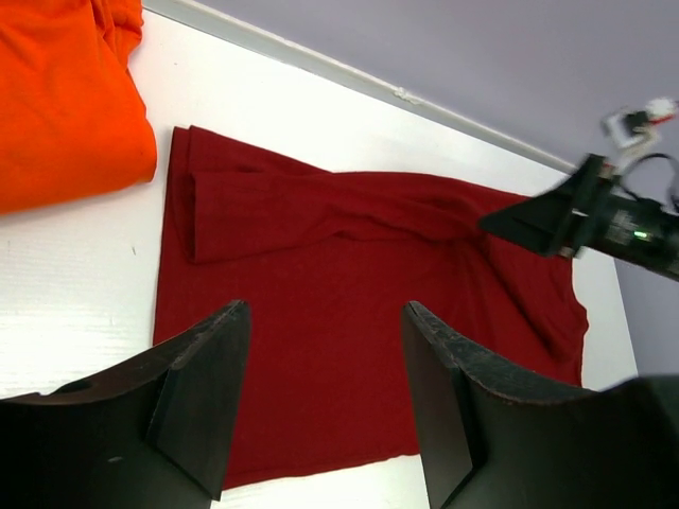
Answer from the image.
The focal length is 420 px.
Teleop check — nudging the hand 0.15 metres forward, would it still be short of the red cloth at (326, 251)? Answer yes or no.
Yes.

Suppose you drive the end effector forward by 0.23 metres. Would you still come up short of the orange t-shirt at (76, 135)? Answer yes or no.
No.

Is the orange t-shirt at (76, 135) on the gripper's right or left side?
For the orange t-shirt at (76, 135), it's left.

